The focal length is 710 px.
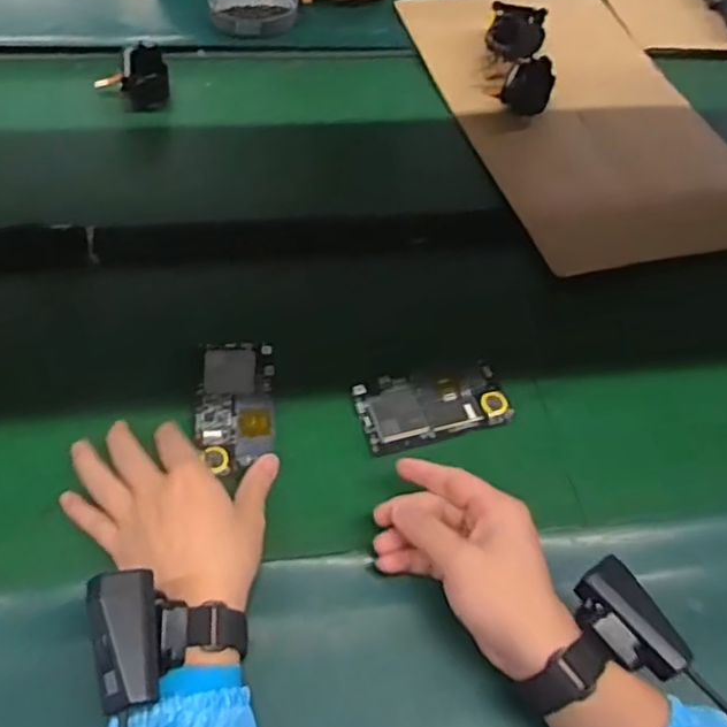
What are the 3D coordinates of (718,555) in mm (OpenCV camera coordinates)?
(260, 140, 541)

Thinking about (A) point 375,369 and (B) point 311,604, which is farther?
(A) point 375,369

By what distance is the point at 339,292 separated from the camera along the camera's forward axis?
701mm

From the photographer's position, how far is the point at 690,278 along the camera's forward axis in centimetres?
68.7

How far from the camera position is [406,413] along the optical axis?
576 millimetres

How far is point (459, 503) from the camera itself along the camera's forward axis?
485 millimetres

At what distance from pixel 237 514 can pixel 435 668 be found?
0.534 feet

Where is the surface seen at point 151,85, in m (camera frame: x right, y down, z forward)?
(-0.237, -0.310, 0.773)

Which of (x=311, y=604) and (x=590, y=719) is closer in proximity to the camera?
(x=590, y=719)

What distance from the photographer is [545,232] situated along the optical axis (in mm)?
826

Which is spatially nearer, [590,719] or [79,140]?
[590,719]

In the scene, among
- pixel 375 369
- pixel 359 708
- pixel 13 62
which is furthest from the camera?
pixel 13 62

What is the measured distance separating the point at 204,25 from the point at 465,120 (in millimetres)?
344

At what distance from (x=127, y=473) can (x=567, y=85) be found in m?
0.720

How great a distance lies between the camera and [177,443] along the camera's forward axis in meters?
0.509

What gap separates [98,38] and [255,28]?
196 millimetres

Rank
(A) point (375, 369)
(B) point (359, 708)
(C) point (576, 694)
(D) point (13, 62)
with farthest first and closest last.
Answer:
(D) point (13, 62) > (A) point (375, 369) > (B) point (359, 708) > (C) point (576, 694)

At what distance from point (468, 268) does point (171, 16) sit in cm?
49.7

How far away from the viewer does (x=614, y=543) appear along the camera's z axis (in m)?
0.509

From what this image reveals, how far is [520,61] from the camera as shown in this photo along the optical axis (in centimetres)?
84.8

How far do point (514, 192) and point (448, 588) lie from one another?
532 mm

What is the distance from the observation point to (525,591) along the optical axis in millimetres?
435

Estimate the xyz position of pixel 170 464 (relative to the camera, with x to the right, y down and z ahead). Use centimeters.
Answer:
(-13.5, 7.0, 49.4)
